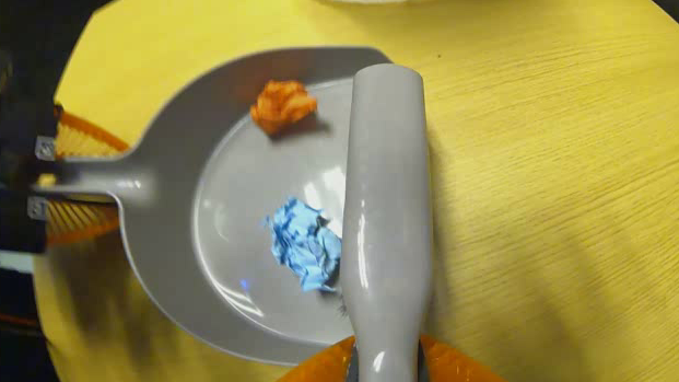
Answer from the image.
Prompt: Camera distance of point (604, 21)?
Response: Around 24.8 centimeters

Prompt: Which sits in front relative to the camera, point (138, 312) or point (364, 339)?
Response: Point (364, 339)

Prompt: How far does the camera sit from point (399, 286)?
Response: Around 11.1 centimeters

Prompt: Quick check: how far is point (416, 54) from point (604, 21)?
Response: Around 22.4 centimeters

